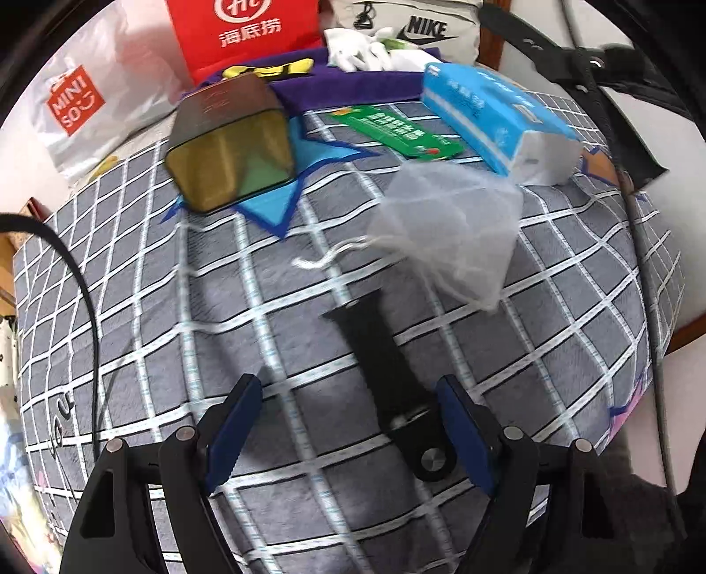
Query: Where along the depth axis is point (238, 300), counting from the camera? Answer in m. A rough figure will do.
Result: 0.13
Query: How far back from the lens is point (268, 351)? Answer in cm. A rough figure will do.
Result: 12
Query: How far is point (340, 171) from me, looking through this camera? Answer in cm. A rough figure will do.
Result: 17
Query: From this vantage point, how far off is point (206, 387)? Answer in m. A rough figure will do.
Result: 0.11
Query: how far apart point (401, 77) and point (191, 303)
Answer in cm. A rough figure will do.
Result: 29
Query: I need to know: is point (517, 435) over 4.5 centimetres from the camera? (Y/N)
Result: Y
